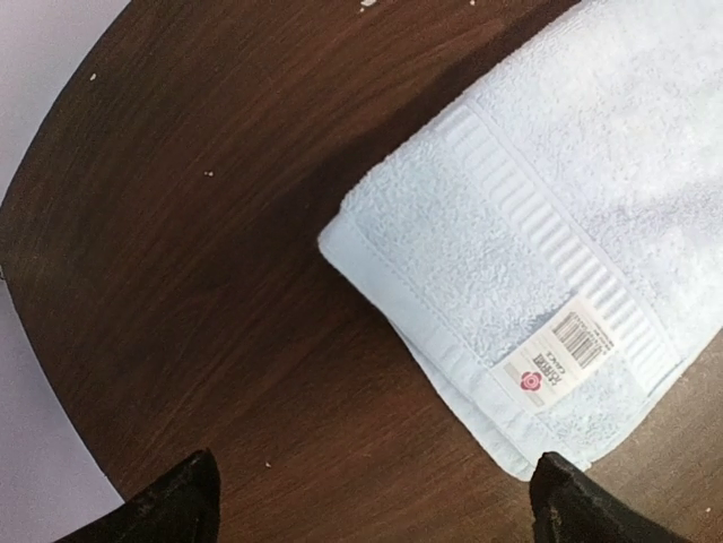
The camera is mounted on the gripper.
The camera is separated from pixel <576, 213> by 0.15 meters.
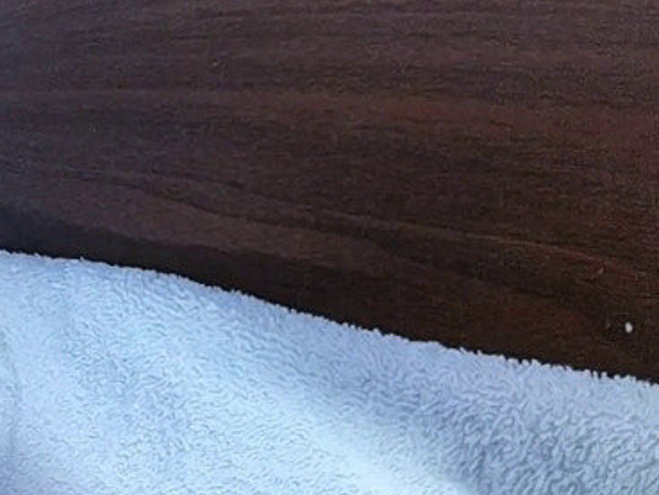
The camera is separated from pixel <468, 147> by 0.12 meters.
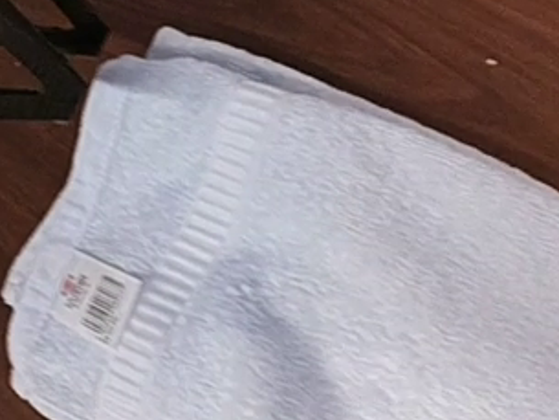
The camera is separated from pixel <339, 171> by 0.24 meters.
